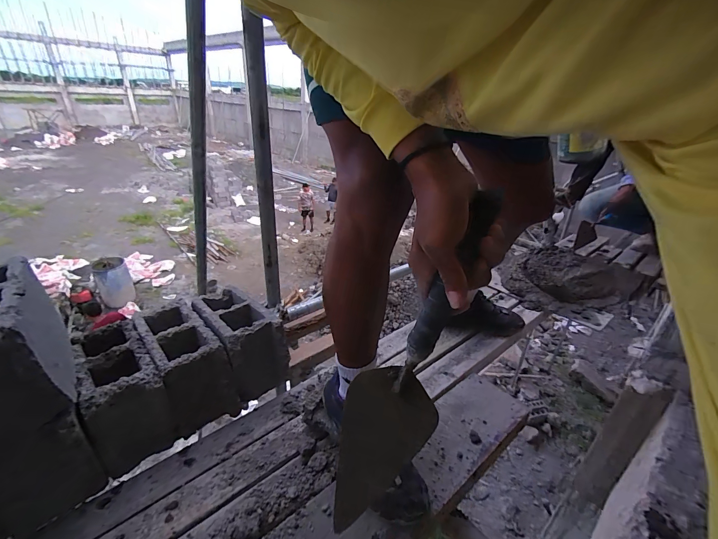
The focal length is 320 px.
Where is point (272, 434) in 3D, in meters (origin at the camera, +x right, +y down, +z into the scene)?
(-0.186, 0.352, 0.694)

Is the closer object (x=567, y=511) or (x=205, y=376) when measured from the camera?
(x=205, y=376)

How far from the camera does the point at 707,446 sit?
13.3 centimetres

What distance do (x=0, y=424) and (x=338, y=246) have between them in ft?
1.736

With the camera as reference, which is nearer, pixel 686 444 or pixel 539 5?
pixel 539 5

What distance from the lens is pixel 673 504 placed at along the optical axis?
0.682 meters

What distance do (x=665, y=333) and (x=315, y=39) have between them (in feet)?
4.018

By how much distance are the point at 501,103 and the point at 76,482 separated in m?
0.802

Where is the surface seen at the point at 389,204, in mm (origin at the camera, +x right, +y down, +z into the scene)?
(36, -76, 384)

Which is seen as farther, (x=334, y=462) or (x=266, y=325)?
(x=266, y=325)

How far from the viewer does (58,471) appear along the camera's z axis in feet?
1.713

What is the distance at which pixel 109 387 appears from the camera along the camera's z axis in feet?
1.875

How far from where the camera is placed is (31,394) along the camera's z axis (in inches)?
18.84

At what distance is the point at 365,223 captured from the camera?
387mm

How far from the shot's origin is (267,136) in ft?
2.889

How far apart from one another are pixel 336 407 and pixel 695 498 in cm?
81.0

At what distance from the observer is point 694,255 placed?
11.9 centimetres

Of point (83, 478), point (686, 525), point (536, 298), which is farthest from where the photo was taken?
point (536, 298)

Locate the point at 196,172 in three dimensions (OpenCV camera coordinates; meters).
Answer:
(-0.557, -0.332, 1.113)

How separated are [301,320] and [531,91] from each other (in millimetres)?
1010

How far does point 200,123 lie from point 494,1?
3.532 feet

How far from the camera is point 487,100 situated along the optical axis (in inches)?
6.86

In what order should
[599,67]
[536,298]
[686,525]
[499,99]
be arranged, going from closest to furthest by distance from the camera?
[599,67] → [499,99] → [686,525] → [536,298]
